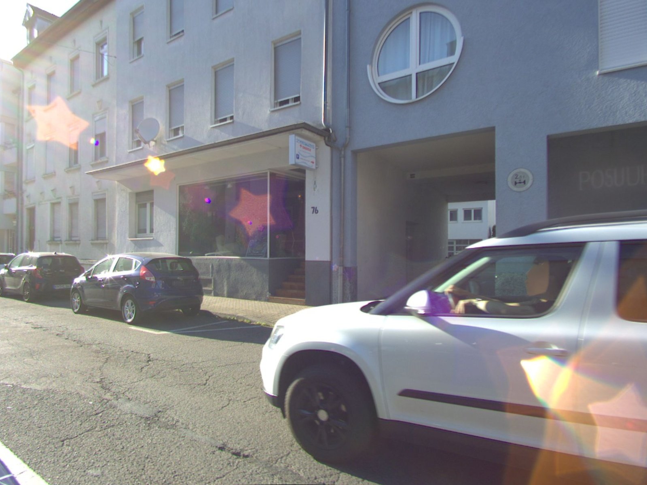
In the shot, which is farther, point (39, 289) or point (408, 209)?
point (408, 209)

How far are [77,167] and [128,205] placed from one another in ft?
15.4

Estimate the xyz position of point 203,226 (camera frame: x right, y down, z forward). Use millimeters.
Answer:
(-3889, -519, 12797)

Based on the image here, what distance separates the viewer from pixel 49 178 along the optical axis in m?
18.5

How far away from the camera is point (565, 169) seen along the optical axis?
28.3 ft

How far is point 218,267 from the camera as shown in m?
11.6

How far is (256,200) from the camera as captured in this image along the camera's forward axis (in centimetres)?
1447

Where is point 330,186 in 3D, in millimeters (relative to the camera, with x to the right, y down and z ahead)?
(144, -1309, 9672)

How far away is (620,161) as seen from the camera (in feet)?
26.7

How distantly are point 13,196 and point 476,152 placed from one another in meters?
24.9

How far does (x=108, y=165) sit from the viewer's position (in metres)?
15.5

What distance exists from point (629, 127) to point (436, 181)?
6758mm

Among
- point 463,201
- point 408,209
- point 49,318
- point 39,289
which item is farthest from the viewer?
point 463,201

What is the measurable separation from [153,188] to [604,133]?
1236 cm

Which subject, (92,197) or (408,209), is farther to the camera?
(92,197)

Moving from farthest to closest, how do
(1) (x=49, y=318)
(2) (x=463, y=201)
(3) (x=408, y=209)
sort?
(2) (x=463, y=201), (3) (x=408, y=209), (1) (x=49, y=318)

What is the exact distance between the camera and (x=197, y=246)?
1278 centimetres

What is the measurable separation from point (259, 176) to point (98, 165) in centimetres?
958

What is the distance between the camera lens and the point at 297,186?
12.2m

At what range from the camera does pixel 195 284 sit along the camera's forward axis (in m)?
8.74

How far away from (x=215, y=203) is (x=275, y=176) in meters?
5.13

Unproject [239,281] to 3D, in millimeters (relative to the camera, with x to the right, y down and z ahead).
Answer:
(-2332, 1053, 11074)

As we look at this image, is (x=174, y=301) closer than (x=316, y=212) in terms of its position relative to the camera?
Yes
